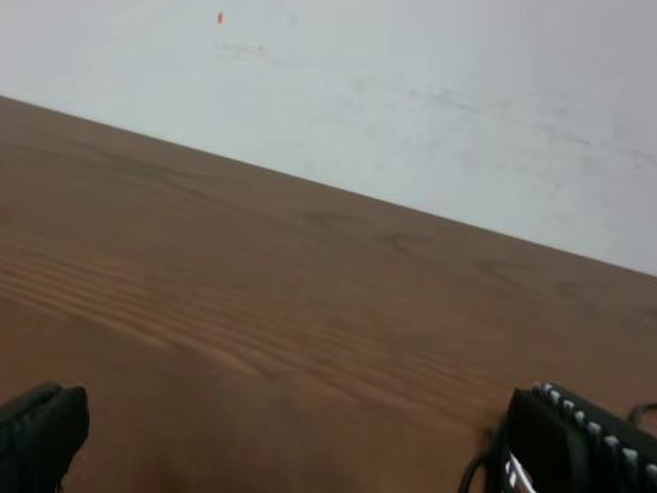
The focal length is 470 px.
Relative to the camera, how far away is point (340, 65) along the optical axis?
550 mm

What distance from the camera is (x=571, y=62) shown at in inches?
20.77

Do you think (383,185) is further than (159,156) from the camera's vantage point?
Yes

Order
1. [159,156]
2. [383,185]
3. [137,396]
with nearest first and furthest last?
[137,396] → [159,156] → [383,185]

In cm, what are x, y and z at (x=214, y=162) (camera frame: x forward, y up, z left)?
(59.1, 10.7, 14.6)

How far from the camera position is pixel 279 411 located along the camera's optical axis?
299 millimetres

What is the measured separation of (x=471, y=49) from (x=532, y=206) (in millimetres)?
211

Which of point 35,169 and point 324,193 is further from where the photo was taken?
point 324,193

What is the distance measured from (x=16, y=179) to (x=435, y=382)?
0.432 m

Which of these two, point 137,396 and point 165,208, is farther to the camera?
point 165,208

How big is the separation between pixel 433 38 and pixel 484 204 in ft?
0.706

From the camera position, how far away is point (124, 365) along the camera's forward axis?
0.297 m

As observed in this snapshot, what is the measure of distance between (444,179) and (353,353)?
321 mm

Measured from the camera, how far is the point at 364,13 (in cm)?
52.1

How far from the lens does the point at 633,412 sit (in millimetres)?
387

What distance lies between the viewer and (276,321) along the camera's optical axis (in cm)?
37.0

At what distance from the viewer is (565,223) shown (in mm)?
620

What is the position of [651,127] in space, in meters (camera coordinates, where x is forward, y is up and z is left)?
(0.554, 0.135, -0.369)

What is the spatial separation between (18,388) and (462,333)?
339 millimetres

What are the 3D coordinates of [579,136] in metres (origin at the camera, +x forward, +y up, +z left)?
(0.565, 0.129, -0.294)

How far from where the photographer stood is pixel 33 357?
28.3cm

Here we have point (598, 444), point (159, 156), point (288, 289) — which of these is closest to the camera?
point (598, 444)

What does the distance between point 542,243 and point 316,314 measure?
0.385 metres
